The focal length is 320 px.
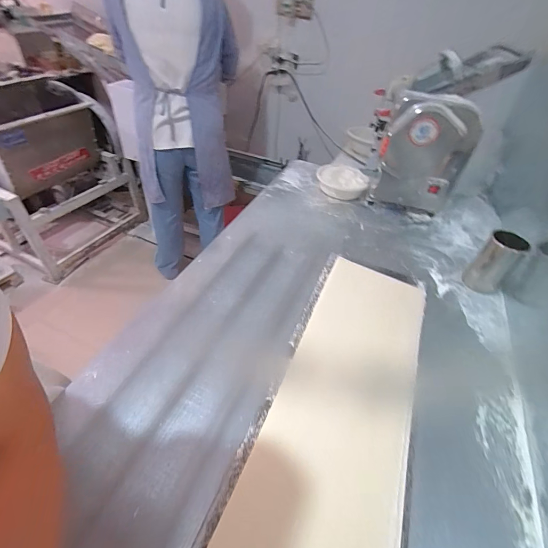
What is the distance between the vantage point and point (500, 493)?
517 millimetres

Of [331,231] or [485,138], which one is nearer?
[331,231]

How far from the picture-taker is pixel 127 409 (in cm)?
55.6

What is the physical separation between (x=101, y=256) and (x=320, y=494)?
2.011 meters

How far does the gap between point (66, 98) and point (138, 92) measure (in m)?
0.692

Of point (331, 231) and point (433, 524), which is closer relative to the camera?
point (433, 524)

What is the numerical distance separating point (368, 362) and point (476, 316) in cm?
38.4

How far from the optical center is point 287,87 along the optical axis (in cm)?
170.2

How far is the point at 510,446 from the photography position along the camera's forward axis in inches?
22.34

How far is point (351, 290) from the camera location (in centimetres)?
76.0

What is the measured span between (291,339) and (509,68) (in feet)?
3.263

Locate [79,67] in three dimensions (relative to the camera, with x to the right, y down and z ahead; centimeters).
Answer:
(-121.5, -128.8, 197.4)

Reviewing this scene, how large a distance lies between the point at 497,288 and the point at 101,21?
7.196 ft

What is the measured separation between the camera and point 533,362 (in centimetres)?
72.4

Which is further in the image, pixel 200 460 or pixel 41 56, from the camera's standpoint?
pixel 41 56

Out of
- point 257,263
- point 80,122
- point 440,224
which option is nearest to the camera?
point 257,263

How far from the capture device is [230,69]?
4.662ft

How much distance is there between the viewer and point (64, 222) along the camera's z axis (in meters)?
2.153

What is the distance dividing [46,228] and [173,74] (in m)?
1.528

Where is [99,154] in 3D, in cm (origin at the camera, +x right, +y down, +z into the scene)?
(-103.9, -70.9, 187.9)

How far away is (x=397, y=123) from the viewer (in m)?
0.966

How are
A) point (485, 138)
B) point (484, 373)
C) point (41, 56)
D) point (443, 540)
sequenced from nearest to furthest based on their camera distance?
point (443, 540), point (484, 373), point (485, 138), point (41, 56)

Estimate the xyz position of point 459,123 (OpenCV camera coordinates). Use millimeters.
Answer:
(556, -450, 947)
